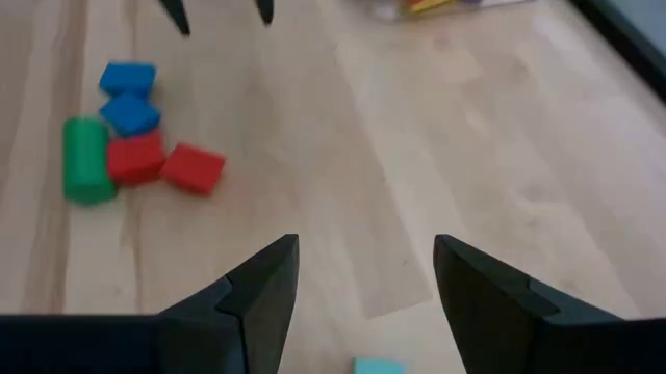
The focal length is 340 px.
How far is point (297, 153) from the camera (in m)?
0.279
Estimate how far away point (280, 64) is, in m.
0.325
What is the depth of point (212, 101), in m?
0.299
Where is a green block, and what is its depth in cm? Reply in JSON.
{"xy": [88, 187], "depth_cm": 22.8}
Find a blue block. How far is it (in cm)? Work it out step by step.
Pixel: (132, 117)
Opposite edges: (115, 129), (146, 101)
Size in pixels = √((146 − 115)² + (129 − 101)²) = 42 px
True size ≈ 3.2 cm
Distance from the camera = focal length × true size ÷ size in pixels = 340 × 3.2 ÷ 42 = 25.9 cm
